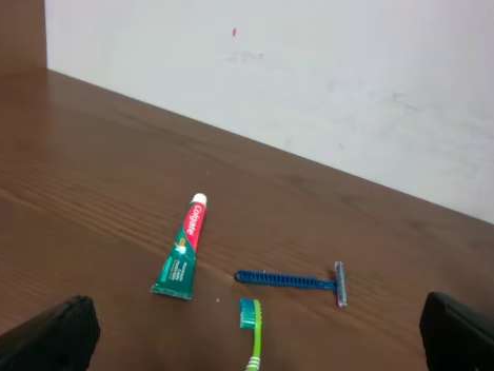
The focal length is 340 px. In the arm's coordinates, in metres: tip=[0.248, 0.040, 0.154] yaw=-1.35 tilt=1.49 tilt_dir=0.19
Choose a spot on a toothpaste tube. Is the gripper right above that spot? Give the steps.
Toothpaste tube: at (172, 285)
Going straight down, the gripper lands: below the picture
Gap right in the picture ≈ -0.024 m
Gap up in the picture ≈ 0.147 m
Picture right, in the arm's axes = (cos(yaw), sin(yaw)) = (cos(-1.35), sin(-1.35)) = (0.219, -0.976)
Picture up, in the arm's axes = (-sin(yaw), cos(yaw)) = (0.976, 0.219)
Move = gap right * picture right + gap up * picture up = -0.024 * (0.219, -0.976) + 0.147 * (0.976, 0.219) = (0.138, 0.056) m
Target = tip + move = (0.248, 0.040) + (0.138, 0.056) = (0.386, 0.096) m
Distance to move = sqrt(0.138^2 + 0.056^2) = 0.149 m
Lined up (within 0.02 m)? 0.149 >= 0.02, so no
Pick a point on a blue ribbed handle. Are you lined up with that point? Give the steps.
Blue ribbed handle: at (250, 277)
Going straight down, the gripper lands: below the picture
Gap right in the picture ≈ 0.046 m
Gap up in the picture ≈ 0.176 m
Picture right, in the arm's axes = (cos(yaw), sin(yaw)) = (cos(-1.35), sin(-1.35)) = (0.219, -0.976)
Picture up, in the arm's axes = (-sin(yaw), cos(yaw)) = (0.976, 0.219)
Move = gap right * picture right + gap up * picture up = 0.046 * (0.219, -0.976) + 0.176 * (0.976, 0.219) = (0.182, -0.006) m
Target = tip + move = (0.248, 0.040) + (0.182, -0.006) = (0.430, 0.034) m
Distance to move = sqrt(0.182^2 + (-0.006)^2) = 0.182 m
Lined up (within 0.02 m)? 0.182 >= 0.02, so no
